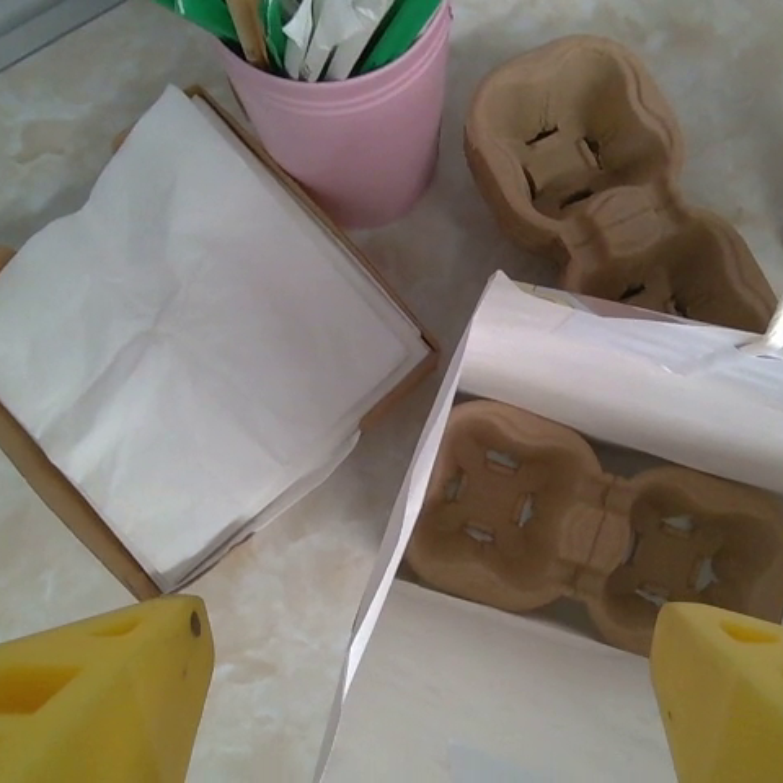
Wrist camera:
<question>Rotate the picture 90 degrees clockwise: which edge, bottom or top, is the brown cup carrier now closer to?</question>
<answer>bottom</answer>
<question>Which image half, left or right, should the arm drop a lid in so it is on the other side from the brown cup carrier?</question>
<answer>left</answer>
